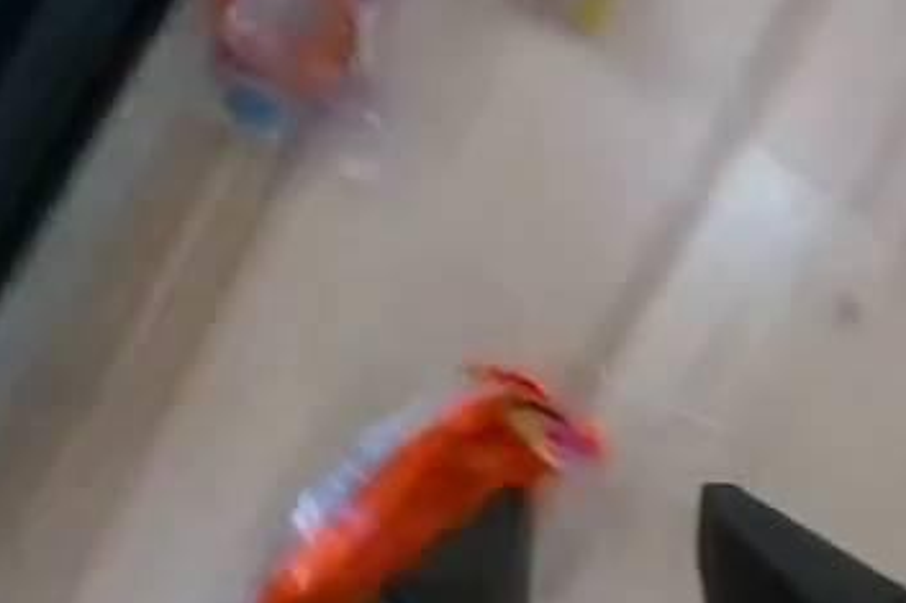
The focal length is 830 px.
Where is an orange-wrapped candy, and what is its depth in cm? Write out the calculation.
Location: (488, 442)
Edge pixels: (252, 599), (554, 398)
Apparent size = √((554 - 252)² + (599 - 398)²) = 363 px
True size ≈ 6.2 cm
Depth = focal length × true size / apparent size = 830 × 6.2 / 363 = 14.2 cm
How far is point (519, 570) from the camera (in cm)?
8.6
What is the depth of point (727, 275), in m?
0.152
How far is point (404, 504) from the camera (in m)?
0.134
